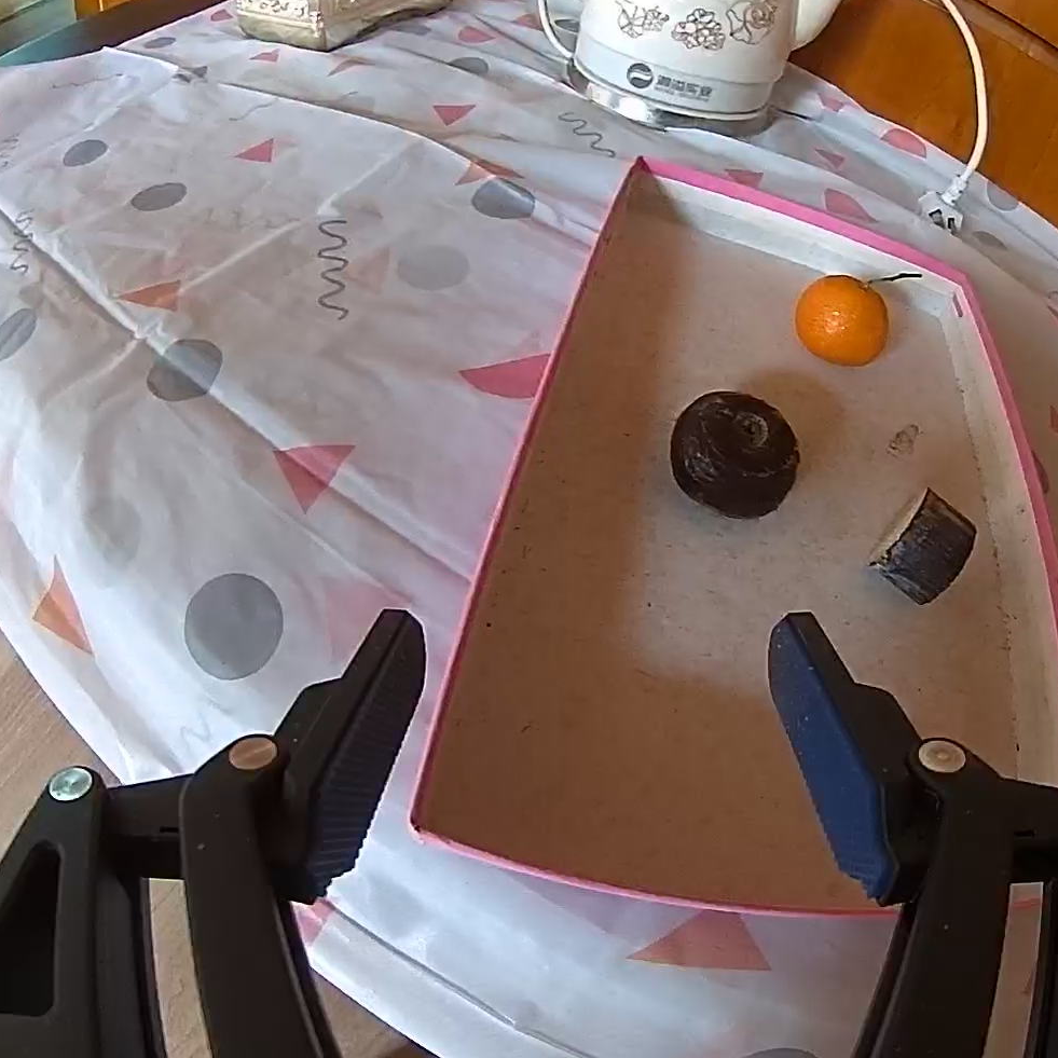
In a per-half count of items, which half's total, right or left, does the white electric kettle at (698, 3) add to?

right

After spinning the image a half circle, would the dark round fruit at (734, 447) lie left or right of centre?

left

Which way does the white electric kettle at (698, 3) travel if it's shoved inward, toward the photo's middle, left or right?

left

